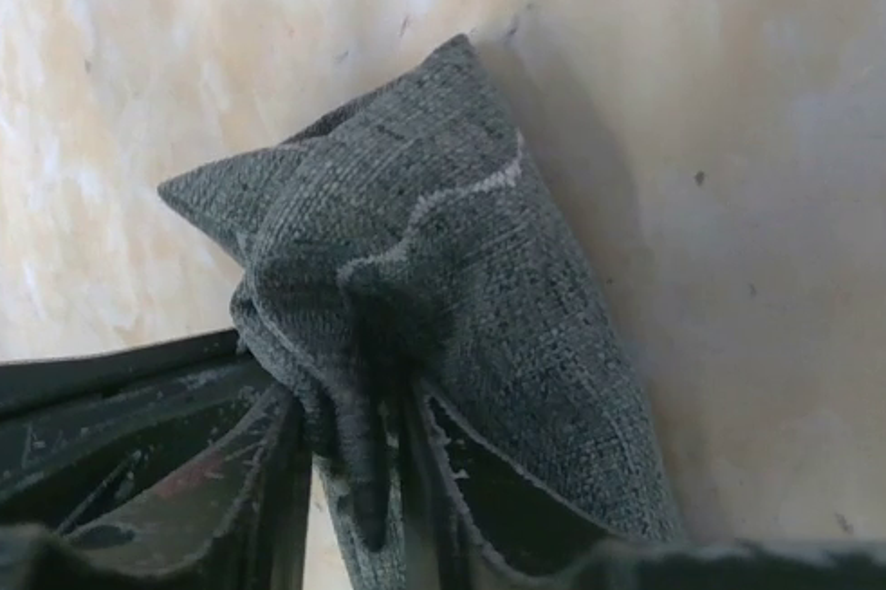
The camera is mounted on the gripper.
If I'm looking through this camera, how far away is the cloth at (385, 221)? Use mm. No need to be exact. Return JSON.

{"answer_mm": 124}

